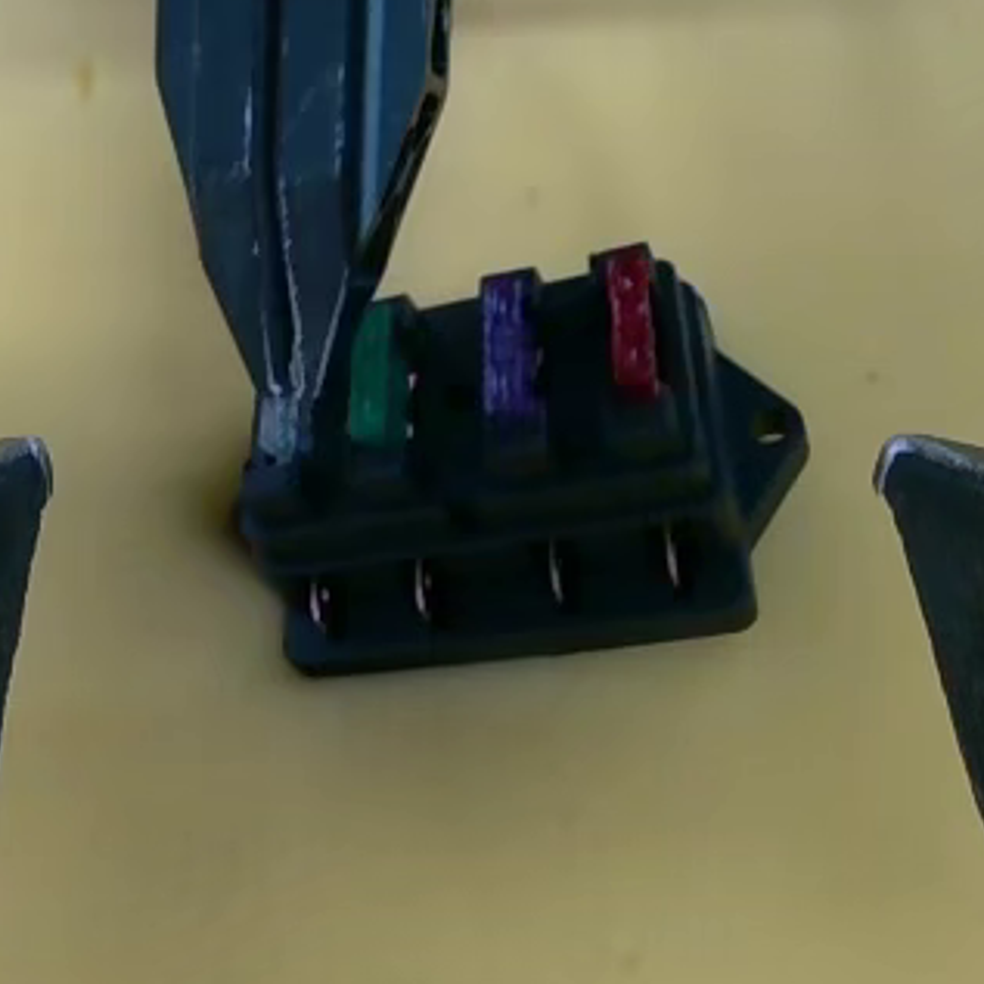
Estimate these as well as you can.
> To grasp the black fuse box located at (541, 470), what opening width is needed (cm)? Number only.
4.9
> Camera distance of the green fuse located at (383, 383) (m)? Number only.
0.151
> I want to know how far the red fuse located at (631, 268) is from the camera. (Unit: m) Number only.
0.148
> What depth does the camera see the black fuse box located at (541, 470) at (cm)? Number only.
14.4
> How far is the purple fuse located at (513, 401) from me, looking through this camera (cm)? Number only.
14.4
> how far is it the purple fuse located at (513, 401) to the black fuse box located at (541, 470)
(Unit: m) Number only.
0.009
